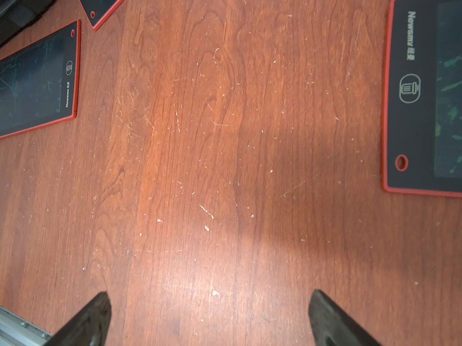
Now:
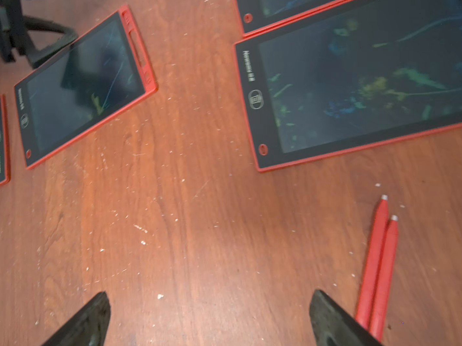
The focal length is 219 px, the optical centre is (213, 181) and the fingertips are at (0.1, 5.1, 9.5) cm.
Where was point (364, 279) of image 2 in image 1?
out of view
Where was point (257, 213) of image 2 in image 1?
[366, 242]
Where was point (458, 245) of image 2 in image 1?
out of view
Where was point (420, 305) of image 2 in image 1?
out of view
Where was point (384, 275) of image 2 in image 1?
out of view
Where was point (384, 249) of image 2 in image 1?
out of view
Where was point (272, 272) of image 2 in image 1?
[369, 321]
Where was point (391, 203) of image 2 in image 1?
out of view
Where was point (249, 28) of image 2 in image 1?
out of view
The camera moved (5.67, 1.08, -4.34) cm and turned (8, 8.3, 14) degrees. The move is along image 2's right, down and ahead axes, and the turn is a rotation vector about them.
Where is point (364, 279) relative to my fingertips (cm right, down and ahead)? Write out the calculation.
Match in image 1: out of view, so can't triangulate
Estimated depth ≈ 18.2 cm
Right of the camera ≈ 12.6 cm
Down from the camera ≈ 7.6 cm
From the fingertips = (right, down, depth) - fingertips = (12.6, 7.6, 18.2) - (0.1, 5.1, 9.5) = (12.5, 2.5, 8.7) cm
Between the fingers? no
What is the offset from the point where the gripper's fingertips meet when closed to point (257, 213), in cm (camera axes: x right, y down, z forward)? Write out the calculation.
Match in image 1: (366, 242)
Lens distortion: small
Corrected for the turn = (366, 242) rotated by (-8, -8.3, -14) degrees = (340, 235)
Disparity in x = 340 - 257 = 83 px
Pixels from centre = 340 - 213 = 127 px
Depth = (focal length × move right - pixels from centre × move ahead) / disparity = (219 × 5.67 - 127 × (-4.34)) / 83 = (1241.73 - (-551.18)) / 83 = 1792.91 / 83 = 21.6 cm
Right of the camera ≈ 4.3 cm
Down from the camera ≈ 2.9 cm
From the fingertips = (right, down, depth) - fingertips = (4.3, 2.9, 21.6) - (0.1, 5.1, 9.5) = (4.2, -2.2, 12.1) cm
Between the fingers? no
